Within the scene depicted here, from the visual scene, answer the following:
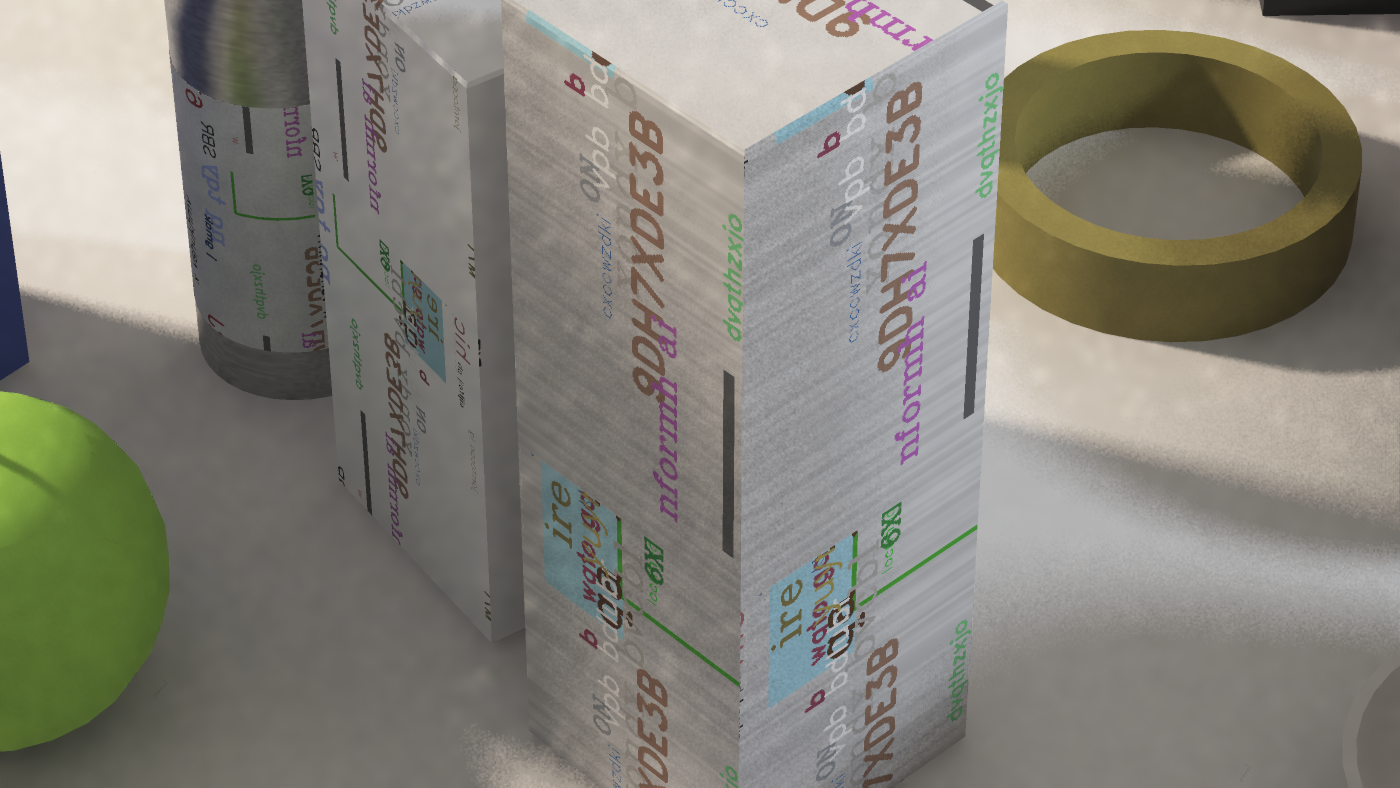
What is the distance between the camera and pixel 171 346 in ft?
3.342

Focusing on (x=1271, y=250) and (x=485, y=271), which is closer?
(x=485, y=271)

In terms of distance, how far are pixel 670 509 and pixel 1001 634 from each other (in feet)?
0.454

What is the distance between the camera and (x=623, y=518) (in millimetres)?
846

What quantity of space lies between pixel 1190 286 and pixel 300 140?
21.8cm

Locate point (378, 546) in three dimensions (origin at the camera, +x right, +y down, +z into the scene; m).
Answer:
(-0.074, 0.035, 0.965)

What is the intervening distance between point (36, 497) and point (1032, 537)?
0.767 ft

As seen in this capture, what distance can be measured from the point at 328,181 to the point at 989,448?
177mm

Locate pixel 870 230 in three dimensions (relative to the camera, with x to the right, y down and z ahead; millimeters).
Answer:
(32, -31, 794)

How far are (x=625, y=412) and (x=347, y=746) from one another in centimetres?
13.2

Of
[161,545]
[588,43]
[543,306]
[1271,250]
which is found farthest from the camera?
[1271,250]

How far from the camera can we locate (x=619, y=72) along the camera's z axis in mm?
772

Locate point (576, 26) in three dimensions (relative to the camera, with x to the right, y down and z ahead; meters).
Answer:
(-0.023, -0.068, 0.782)

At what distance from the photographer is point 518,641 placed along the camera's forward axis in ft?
3.090

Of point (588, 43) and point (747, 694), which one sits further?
point (747, 694)

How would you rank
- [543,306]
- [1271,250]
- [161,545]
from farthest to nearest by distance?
[1271,250], [161,545], [543,306]

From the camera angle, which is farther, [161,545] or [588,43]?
[161,545]

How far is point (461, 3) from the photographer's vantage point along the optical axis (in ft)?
2.818

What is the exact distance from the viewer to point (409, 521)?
954 millimetres

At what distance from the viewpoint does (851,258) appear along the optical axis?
794mm

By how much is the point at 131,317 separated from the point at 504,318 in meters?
0.174

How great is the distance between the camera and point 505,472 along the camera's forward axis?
910 mm

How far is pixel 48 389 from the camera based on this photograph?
1.007m
